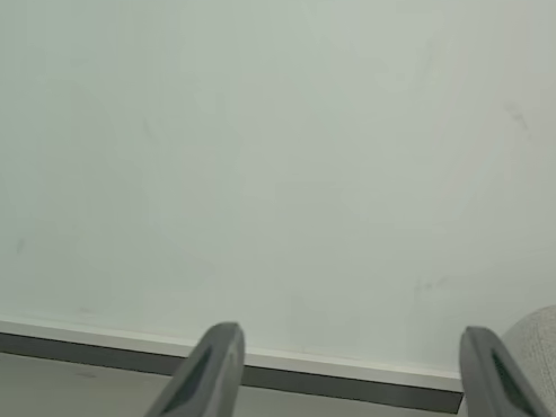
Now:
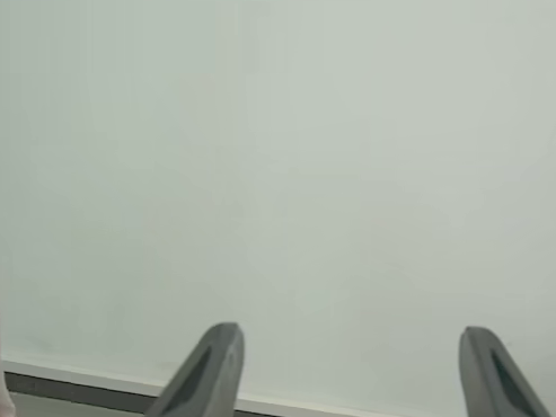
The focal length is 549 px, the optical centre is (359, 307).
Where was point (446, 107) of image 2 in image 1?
[370, 21]
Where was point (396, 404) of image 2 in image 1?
[326, 344]
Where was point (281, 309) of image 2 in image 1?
[200, 246]
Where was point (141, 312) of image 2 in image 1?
[47, 251]
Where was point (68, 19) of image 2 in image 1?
out of view
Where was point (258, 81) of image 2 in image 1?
out of view
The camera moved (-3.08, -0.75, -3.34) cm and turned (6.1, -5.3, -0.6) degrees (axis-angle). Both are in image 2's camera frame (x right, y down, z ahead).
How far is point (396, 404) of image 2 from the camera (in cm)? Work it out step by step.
Same point in image 1: (326, 344)
Lens distortion: small
Corrected for the turn = (326, 344) rotated by (-6.1, 5.3, 0.6) degrees = (376, 403)
Shift in x = 376 - 396 = -20 px
Pixels from centre = 376 - 359 = 17 px
Depth = (focal length · move right - pixels from centre · move ahead) / shift = (549 · (-3.08) - 17 · (-3.34)) / (-20) = (-1690.92 - (-56.78)) / (-20) = -1634.14 / (-20) = 81.7 cm
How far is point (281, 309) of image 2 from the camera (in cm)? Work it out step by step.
Same point in image 1: (200, 246)
Lens distortion: small
Corrected for the turn = (200, 246) rotated by (-6.1, 5.3, 0.6) degrees = (255, 304)
Shift in x = 255 - 281 = -26 px
Pixels from centre = 255 - 359 = -104 px
Depth = (focal length · move right - pixels from centre · move ahead) / shift = (549 · (-3.08) - (-104) · (-3.34)) / (-26) = (-1690.92 - 347.36) / (-26) = -2038.28 / (-26) = 78.4 cm
